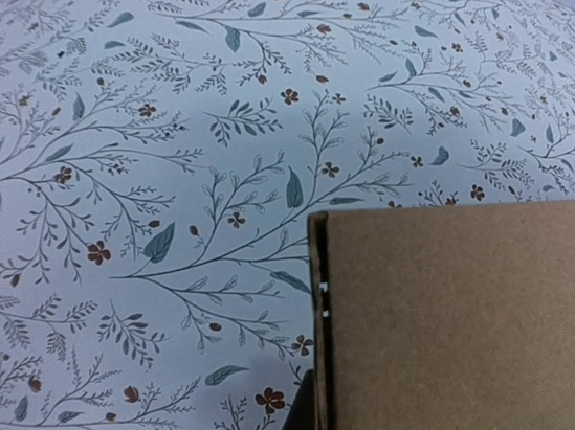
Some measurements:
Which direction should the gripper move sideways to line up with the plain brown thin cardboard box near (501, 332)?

right

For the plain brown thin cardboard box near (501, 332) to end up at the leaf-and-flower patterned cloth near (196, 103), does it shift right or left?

left

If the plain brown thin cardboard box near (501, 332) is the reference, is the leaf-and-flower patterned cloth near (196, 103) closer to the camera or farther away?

farther

